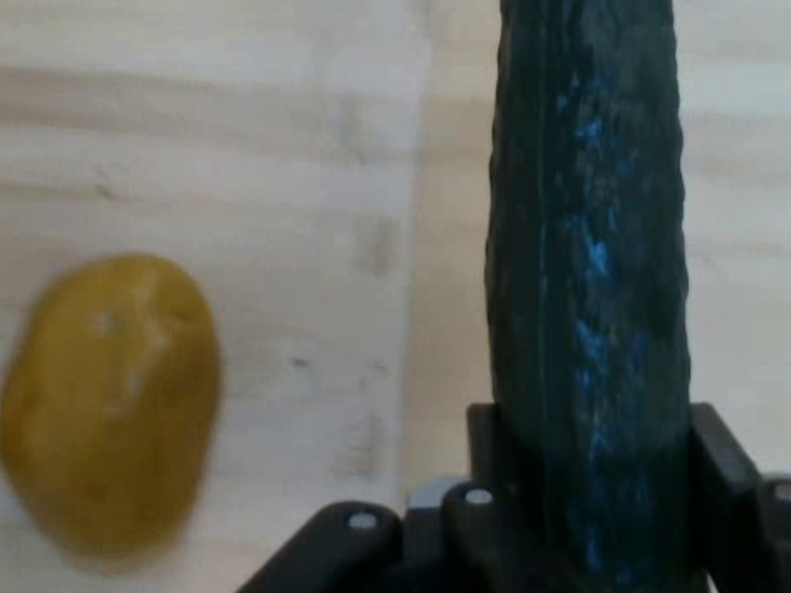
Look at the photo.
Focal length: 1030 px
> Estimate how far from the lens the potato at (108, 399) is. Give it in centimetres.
The depth is 29.5 centimetres.
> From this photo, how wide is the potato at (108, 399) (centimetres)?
The potato at (108, 399): about 6.3 centimetres.
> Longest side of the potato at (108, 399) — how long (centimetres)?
Somewhere around 9.1 centimetres.
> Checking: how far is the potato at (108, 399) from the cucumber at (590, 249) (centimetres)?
Estimated: 18.1 centimetres.
